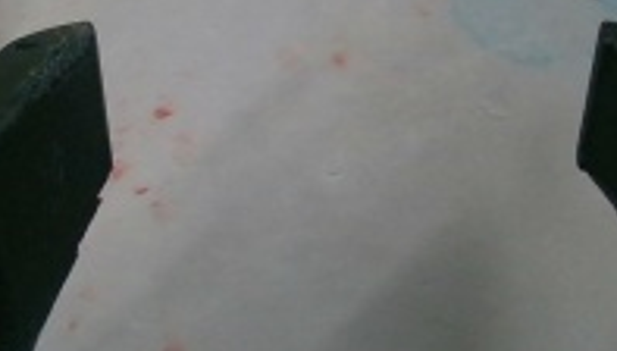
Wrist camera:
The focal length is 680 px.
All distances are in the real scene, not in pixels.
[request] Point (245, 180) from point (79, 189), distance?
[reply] 58 mm
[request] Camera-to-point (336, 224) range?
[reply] 144 mm
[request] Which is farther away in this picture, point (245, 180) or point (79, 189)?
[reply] Point (245, 180)
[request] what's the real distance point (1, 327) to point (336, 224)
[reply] 77 mm
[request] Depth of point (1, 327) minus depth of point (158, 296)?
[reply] -67 mm
